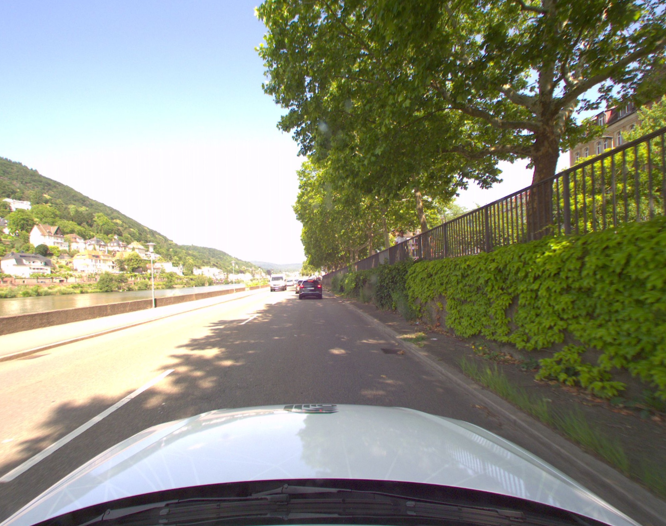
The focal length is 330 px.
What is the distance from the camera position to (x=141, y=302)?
1798 centimetres

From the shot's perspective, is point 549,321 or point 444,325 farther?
point 444,325

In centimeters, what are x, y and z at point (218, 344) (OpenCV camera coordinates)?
(-275, 192, 748)

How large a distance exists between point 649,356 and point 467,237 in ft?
14.6

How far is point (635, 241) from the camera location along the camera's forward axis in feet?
11.0

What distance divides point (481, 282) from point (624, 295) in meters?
2.71

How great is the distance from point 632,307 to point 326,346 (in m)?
5.22

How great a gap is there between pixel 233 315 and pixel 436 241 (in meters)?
9.35

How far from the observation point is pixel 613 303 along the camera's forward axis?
3.68 m

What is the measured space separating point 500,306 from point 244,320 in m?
9.06

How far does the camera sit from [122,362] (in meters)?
6.01

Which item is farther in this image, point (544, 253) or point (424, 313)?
point (424, 313)

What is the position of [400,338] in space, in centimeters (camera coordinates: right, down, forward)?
(156, 177, 781)

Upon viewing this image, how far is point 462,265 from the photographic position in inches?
271

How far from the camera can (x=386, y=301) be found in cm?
1356

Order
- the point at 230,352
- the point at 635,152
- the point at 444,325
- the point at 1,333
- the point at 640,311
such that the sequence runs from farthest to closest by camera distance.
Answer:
the point at 1,333 → the point at 444,325 → the point at 230,352 → the point at 635,152 → the point at 640,311

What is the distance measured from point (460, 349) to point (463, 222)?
289cm

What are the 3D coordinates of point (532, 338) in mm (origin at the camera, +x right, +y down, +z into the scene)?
(2866, 1098, 4956)

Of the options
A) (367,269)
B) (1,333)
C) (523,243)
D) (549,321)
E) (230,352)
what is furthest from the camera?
(367,269)

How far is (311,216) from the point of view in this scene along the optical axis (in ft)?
122

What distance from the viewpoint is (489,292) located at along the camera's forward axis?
20.0ft

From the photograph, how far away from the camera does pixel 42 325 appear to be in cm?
1101

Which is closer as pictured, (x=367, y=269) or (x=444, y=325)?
(x=444, y=325)
